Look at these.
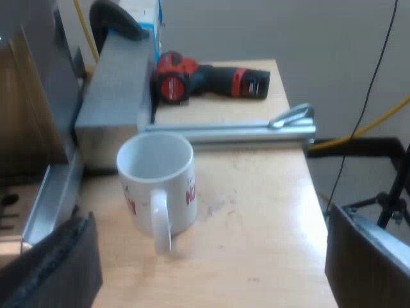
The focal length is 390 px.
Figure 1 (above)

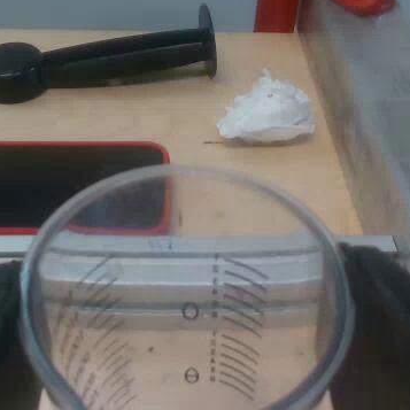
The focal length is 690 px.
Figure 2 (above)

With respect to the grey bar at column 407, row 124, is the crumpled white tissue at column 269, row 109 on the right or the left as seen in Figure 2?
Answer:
left
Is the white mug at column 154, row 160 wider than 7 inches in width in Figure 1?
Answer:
no
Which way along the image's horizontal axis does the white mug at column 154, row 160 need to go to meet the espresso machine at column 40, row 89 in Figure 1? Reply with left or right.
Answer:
left
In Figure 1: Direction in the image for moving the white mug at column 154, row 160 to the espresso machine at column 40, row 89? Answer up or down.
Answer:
up
